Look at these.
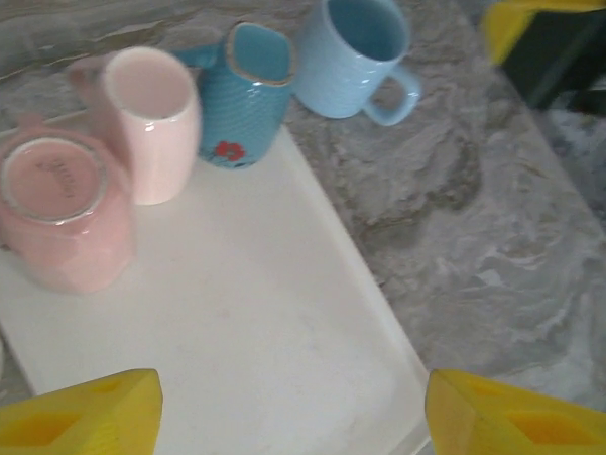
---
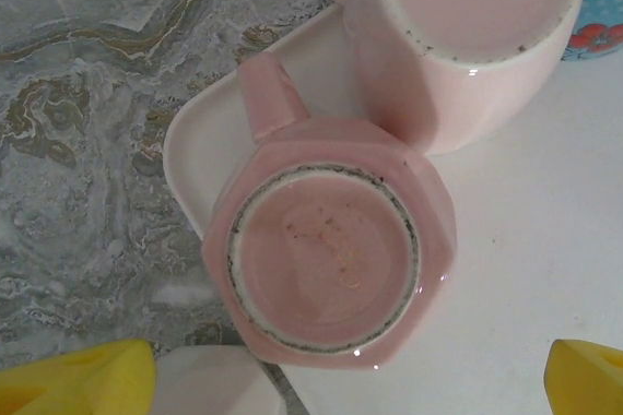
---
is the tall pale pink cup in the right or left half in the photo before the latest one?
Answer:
left
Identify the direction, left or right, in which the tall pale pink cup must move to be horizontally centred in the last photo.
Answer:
left
